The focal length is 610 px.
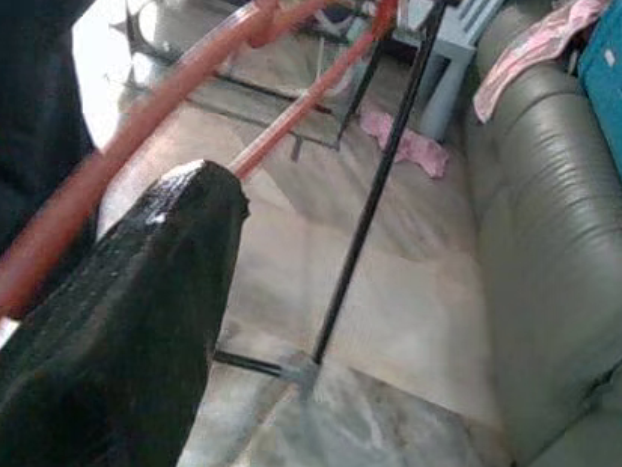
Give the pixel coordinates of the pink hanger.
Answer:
(267, 20)

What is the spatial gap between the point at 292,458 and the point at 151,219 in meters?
0.863

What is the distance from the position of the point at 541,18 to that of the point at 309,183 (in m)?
0.637

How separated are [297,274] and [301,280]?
14mm

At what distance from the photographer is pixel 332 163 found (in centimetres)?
135.7

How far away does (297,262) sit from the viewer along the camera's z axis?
113.0 cm

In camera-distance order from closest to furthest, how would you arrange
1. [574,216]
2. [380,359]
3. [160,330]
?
[160,330]
[574,216]
[380,359]

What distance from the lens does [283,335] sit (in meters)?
1.017

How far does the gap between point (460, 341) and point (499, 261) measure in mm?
165

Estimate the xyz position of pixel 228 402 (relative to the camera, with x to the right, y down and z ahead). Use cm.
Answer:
(-11.7, 24.3, 91.6)

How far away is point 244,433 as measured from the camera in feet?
2.922

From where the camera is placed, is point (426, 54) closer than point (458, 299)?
Yes

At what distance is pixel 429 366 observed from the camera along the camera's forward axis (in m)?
1.046

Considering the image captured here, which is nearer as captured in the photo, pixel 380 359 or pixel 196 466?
pixel 196 466

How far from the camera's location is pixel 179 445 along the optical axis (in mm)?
83

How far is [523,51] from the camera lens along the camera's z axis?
116.9 centimetres

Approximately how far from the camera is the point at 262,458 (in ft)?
2.862

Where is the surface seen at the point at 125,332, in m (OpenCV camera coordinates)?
(-0.019, 0.010, 0.066)
